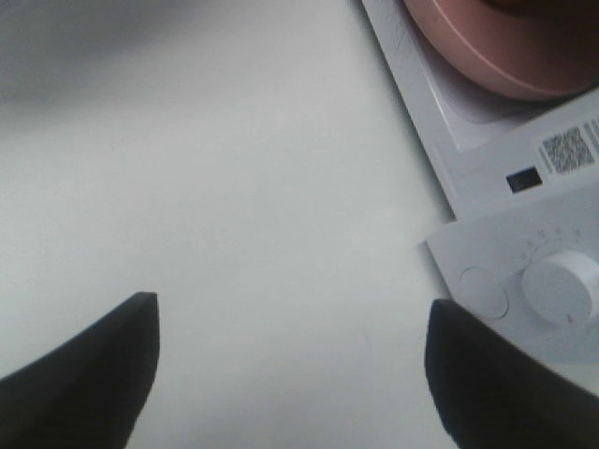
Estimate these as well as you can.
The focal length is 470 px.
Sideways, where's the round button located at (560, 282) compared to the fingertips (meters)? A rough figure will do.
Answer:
0.13 metres right.
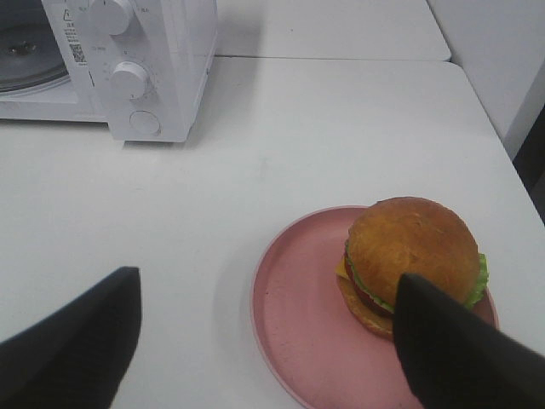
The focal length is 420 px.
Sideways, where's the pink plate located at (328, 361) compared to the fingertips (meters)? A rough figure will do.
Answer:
0.05 metres right.
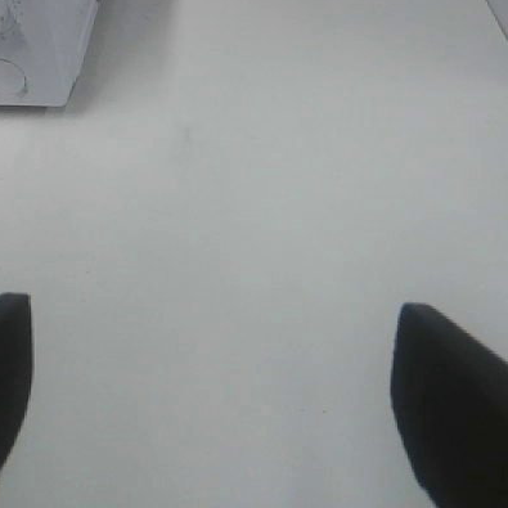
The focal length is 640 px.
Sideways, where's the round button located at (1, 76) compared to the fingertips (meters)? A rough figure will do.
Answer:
0.16 metres left.
